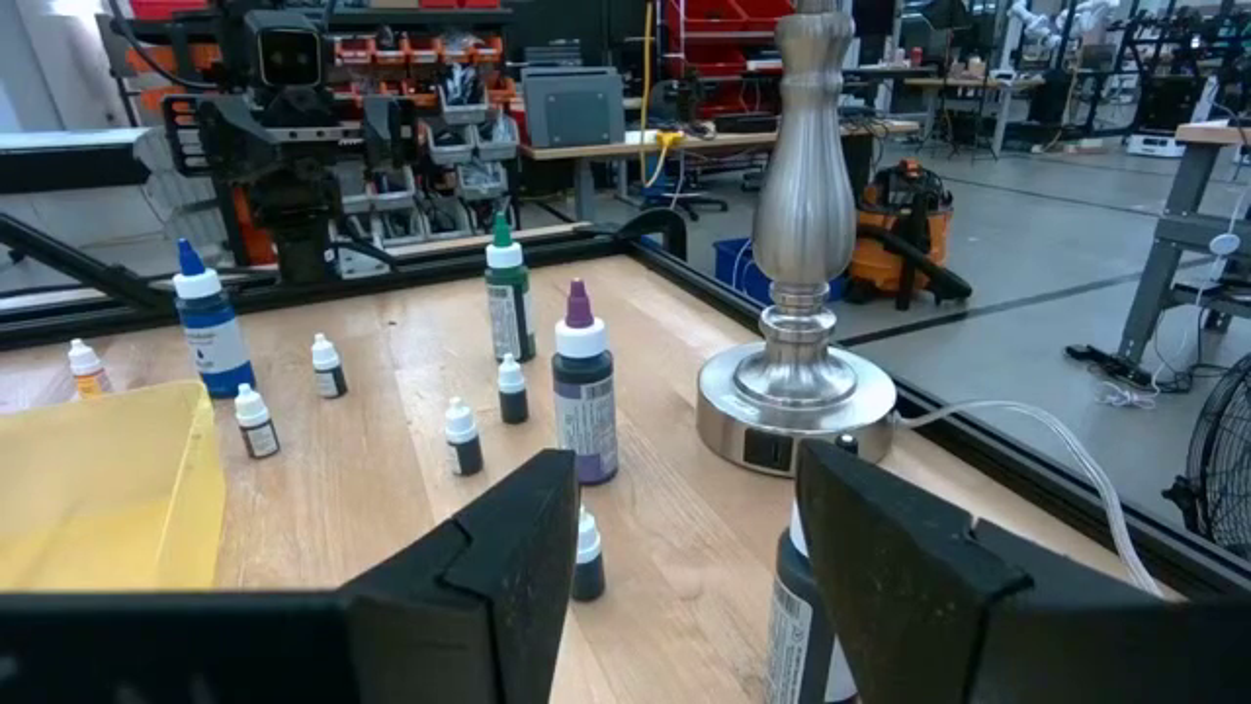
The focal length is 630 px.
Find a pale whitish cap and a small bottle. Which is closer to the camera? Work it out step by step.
Pale whitish cap: pixel (85, 362), depth ~ 47.0 cm
Small bottle: pixel (583, 358), depth ~ 33.9 cm
Compare the depths: 33.9 < 47.0
Answer: small bottle
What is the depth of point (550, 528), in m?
0.079
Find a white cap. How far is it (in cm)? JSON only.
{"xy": [462, 429], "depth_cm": 37.2}
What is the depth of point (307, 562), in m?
0.312
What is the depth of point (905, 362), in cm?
222.8
